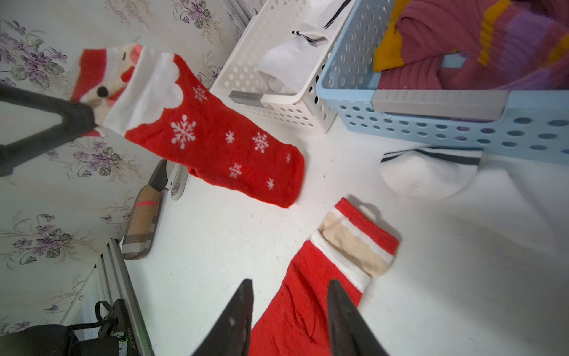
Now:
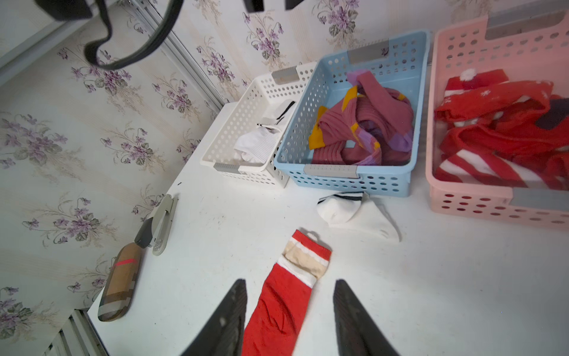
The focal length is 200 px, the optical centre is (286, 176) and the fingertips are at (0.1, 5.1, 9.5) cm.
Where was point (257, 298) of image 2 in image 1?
[280, 282]
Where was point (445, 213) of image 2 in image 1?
out of view
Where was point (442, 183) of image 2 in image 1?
out of view
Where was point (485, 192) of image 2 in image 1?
out of view
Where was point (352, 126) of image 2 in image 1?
[491, 9]
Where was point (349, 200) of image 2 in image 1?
[450, 161]
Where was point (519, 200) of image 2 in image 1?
out of view
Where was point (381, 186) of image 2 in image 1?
[536, 141]
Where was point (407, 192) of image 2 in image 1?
out of view
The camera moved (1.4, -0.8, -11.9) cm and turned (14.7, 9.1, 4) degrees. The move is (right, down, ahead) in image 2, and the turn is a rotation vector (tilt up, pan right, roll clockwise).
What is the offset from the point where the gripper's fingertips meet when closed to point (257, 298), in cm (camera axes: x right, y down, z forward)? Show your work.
In image 1: (280, 282)
Lens distortion: small
Corrected for the turn = (280, 282) rotated by (-14.7, -9.1, -4) degrees = (254, 364)
Parallax in y = 364 − 298 = 66 px
Pixels from centre = 364 − 176 = 188 px
Depth = (focal length × move down − pixels from centre × move ahead) ÷ parallax = (200 × (-0.8) − 188 × (-11.9)) ÷ 66 = (-160 − (-2237.2)) ÷ 66 = 2077.2 ÷ 66 = 31.5 cm
Right of the camera ≈ -4.5 cm
Down from the camera ≈ 18.0 cm
From the fingertips = (right, down, depth) − fingertips = (-4.5, 18.0, 31.5) − (0.1, 5.1, 9.5) = (-4.6, 12.9, 22.0) cm
Would closing now pinch that exact spot? no
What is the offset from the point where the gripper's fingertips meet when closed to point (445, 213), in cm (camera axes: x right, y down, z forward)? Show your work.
In image 1: out of view, so can't triangulate
Estimated depth ≈ 25.9 cm
Right of the camera ≈ 20.7 cm
Down from the camera ≈ 4.5 cm
From the fingertips = (right, down, depth) − fingertips = (20.7, 4.5, 25.9) − (0.1, 5.1, 9.5) = (20.6, -0.6, 16.4) cm
Would closing now pinch that exact spot? no
